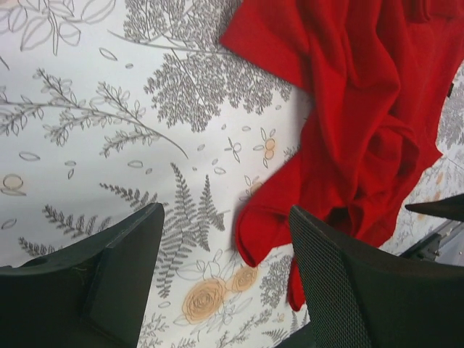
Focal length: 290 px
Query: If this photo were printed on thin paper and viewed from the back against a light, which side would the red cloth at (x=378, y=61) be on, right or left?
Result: left
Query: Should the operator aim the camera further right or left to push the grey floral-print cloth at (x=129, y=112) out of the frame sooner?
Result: right
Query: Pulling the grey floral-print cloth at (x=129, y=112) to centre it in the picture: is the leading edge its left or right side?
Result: right
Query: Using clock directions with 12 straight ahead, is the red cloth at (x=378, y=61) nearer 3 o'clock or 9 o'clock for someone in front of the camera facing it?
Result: 9 o'clock
